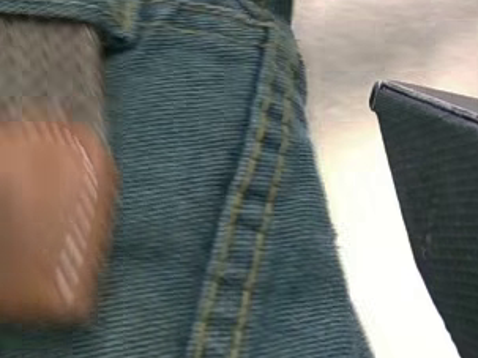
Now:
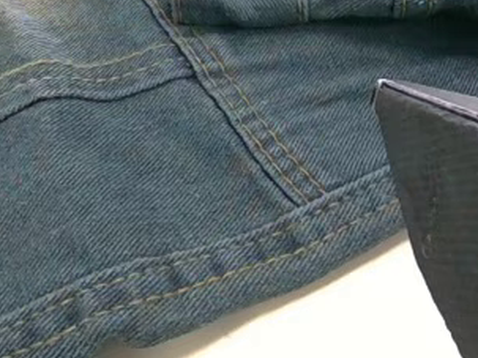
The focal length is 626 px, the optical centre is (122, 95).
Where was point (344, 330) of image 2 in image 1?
out of view
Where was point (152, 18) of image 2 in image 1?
out of view
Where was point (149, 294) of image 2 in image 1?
out of view
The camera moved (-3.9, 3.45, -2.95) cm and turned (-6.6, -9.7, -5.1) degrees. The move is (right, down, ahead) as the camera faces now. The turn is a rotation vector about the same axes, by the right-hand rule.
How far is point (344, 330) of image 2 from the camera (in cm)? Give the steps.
Match in image 1: out of view, so can't triangulate
Estimated depth ~ 15.6 cm
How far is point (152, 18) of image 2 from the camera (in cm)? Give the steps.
Match in image 1: out of view, so can't triangulate
Estimated depth ~ 21.0 cm
